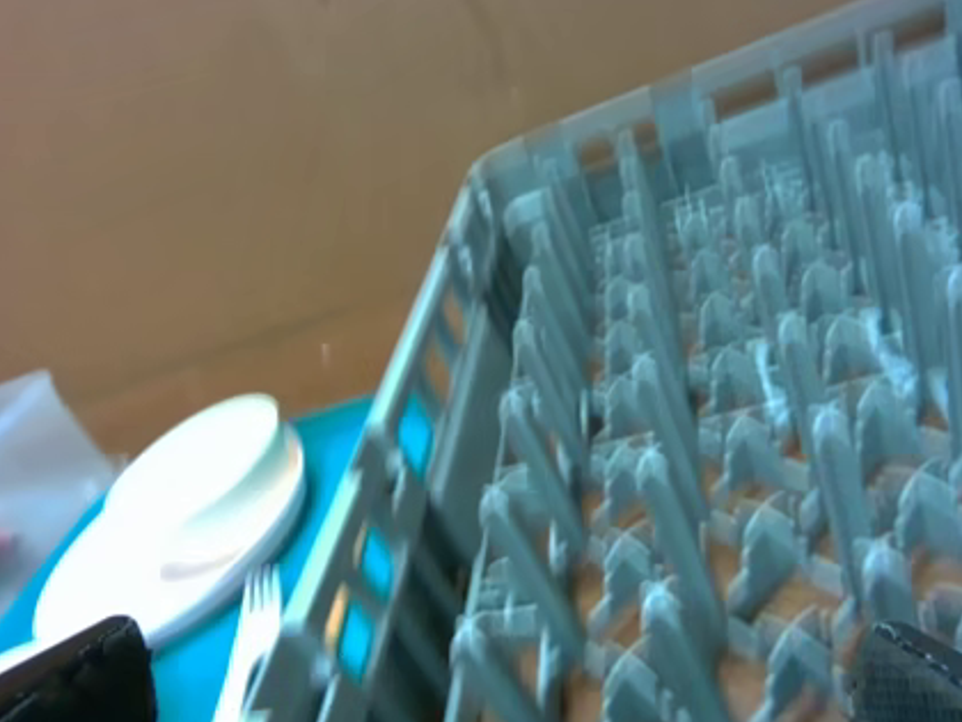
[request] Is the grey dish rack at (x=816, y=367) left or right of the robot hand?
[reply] Looks like right.
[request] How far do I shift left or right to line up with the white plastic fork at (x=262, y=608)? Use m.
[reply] Roughly 0.124 m left.
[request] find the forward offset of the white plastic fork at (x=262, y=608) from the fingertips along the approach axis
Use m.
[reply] 0.226 m in the pointing direction.
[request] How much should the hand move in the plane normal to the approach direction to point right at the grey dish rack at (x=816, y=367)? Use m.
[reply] Move the gripper 0.137 m right and 0.057 m down.
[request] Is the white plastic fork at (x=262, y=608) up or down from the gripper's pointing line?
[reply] The gripper should go down.
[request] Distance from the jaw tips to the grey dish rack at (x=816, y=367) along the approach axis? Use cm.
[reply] It's 22.9 cm.
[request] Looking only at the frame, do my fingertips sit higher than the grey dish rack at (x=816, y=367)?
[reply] No.
